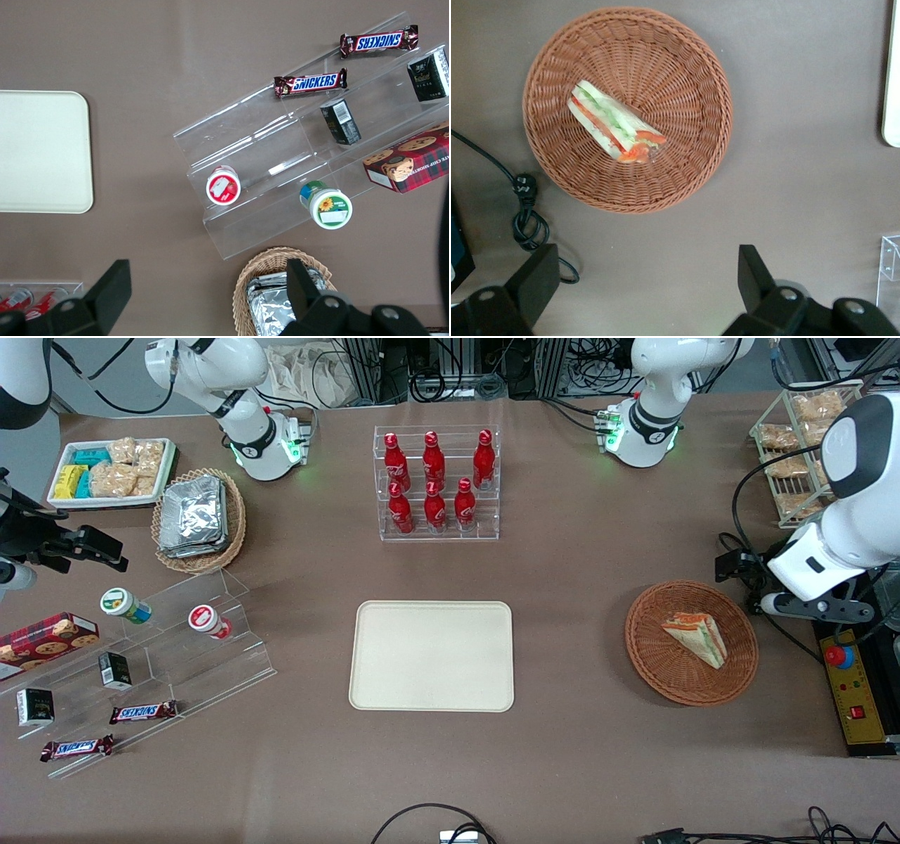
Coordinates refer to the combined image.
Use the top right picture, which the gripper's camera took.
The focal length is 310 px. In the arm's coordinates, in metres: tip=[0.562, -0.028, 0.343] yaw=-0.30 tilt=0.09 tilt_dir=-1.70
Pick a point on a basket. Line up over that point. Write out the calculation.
Basket: pixel (695, 61)
Going straight down, the gripper lands at: (660, 141)
Gap right in the picture ≈ 0.050 m
Gap up in the picture ≈ 0.105 m
Picture right, in the arm's axes = (cos(yaw), sin(yaw)) = (cos(-0.30), sin(-0.30)) = (0.955, -0.296)
Picture up, in the arm's axes = (-sin(yaw), cos(yaw)) = (0.296, 0.955)
Move = gap right × picture right + gap up × picture up = 0.050 × (0.955, -0.296) + 0.105 × (0.296, 0.955) = (0.079, 0.085) m
Target = tip + move = (0.562, -0.028) + (0.079, 0.085) = (0.641, 0.057) m
Length of the move = √(0.079² + 0.085²) = 0.116 m
Lined up to begin with (within 0.02 m)? 0.116 ≥ 0.02, so no
